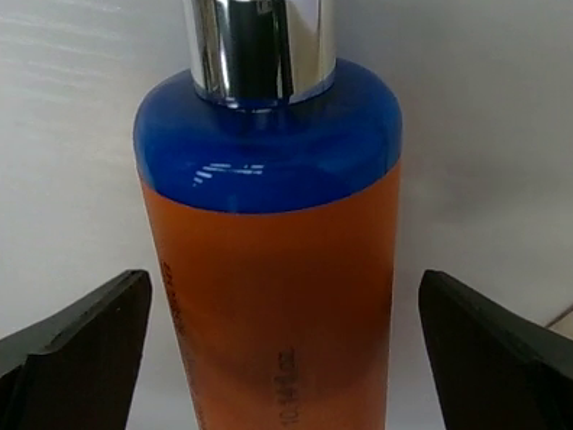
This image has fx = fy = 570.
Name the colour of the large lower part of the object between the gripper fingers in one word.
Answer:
Orange
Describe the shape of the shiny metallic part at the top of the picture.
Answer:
The shiny metallic part is cylindrical.
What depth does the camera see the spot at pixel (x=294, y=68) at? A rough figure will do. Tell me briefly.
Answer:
Estimated at 4 in.
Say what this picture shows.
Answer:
A blue and orange bottle with a shiny silver top lies on a pale surface between two dark gripper fingers.
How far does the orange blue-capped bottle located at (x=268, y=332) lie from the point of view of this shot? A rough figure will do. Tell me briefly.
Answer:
Close to 4 in.
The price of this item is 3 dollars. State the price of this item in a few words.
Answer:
3 dollars
